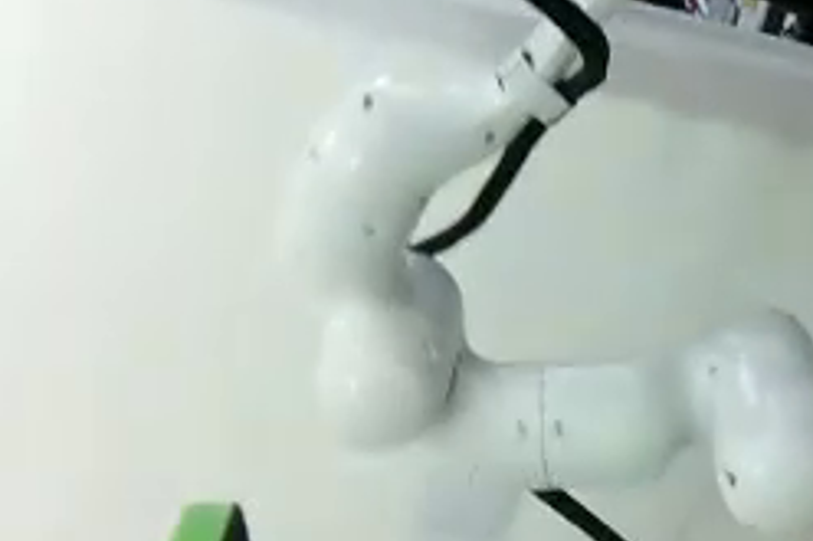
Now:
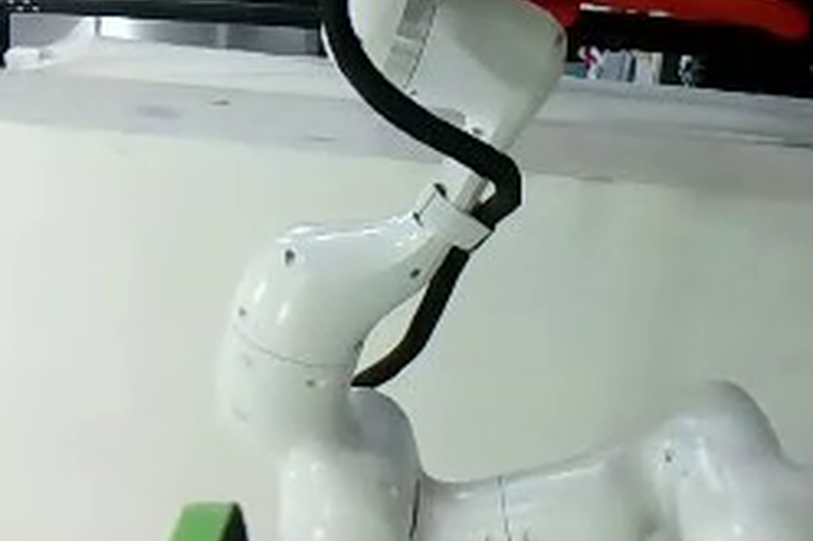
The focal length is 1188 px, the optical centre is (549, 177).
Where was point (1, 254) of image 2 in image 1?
[84, 98]
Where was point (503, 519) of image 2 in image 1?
[538, 403]
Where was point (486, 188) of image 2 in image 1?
[574, 60]
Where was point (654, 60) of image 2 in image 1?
[758, 8]
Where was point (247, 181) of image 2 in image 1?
[338, 60]
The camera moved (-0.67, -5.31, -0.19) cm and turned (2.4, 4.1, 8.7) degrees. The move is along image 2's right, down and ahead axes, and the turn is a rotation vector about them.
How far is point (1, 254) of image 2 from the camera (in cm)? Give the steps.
Match in image 1: (84, 98)
Lens distortion: too large to triangulate
Depth ≈ 189.9 cm
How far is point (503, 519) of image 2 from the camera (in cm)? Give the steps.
Match in image 1: (538, 403)
Lens distortion: too large to triangulate
Depth ≈ 96.7 cm
